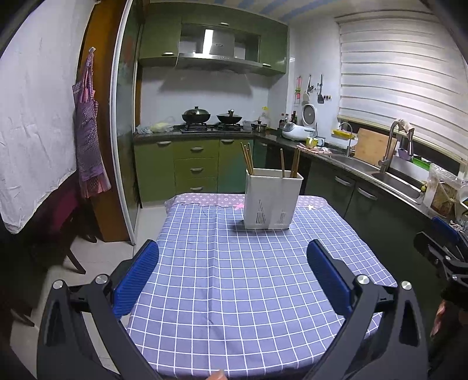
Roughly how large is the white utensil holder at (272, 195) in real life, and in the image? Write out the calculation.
Real size ≈ 16.6 cm
Edges: (270, 229), (275, 169)
Size in the image = √((275 - 270)² + (229 - 169)²) = 60 px
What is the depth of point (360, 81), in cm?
110.8
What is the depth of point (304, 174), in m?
1.259
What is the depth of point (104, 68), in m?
0.751
